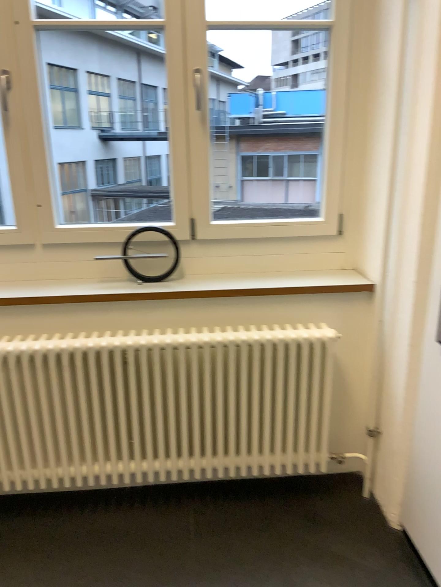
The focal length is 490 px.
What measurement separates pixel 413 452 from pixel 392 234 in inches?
29.7

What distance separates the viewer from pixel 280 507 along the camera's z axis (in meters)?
1.96

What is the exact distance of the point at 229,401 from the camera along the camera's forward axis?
1848mm

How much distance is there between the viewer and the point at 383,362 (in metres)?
1.94

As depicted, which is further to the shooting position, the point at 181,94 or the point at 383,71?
the point at 181,94

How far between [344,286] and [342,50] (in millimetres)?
905

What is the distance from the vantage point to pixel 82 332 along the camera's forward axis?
5.95 ft

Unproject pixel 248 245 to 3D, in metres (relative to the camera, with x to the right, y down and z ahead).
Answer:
(0.12, -0.17, 2.05)

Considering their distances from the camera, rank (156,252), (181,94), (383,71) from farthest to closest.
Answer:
(156,252) → (181,94) → (383,71)

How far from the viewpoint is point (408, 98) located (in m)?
1.49

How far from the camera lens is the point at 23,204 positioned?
1897 mm

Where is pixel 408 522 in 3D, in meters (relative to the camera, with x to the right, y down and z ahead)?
(0.65, 0.81, 1.67)

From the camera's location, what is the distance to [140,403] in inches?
72.1

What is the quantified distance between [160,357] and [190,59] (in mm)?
1119

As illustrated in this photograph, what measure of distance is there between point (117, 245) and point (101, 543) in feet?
3.74

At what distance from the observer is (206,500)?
6.58ft

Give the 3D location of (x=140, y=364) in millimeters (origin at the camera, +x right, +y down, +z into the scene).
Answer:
(-289, 282, 1775)

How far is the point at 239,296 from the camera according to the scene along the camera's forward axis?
193 cm

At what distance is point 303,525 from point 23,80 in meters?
1.96

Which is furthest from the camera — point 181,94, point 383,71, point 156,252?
point 156,252

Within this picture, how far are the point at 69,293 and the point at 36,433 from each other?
55 cm

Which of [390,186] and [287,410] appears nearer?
[390,186]

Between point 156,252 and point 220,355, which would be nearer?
point 220,355
